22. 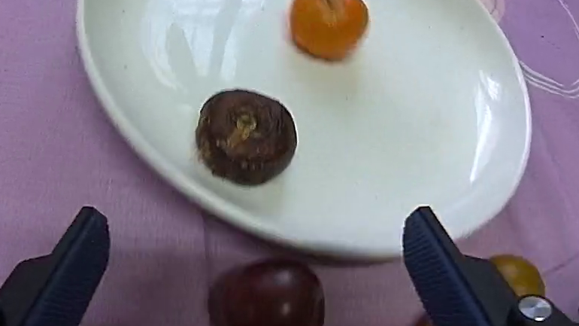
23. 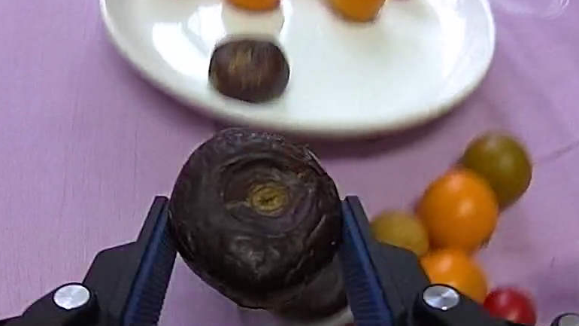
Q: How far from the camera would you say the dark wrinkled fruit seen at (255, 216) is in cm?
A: Somewhere near 10.5 centimeters.
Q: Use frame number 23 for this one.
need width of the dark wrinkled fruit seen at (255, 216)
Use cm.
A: Something like 4.2 centimeters.
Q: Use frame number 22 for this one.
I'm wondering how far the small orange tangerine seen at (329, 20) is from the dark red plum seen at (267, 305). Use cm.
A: Straight line: 15.0 centimeters.
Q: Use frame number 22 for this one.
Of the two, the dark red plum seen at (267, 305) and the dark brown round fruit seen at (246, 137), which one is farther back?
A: It would be the dark brown round fruit.
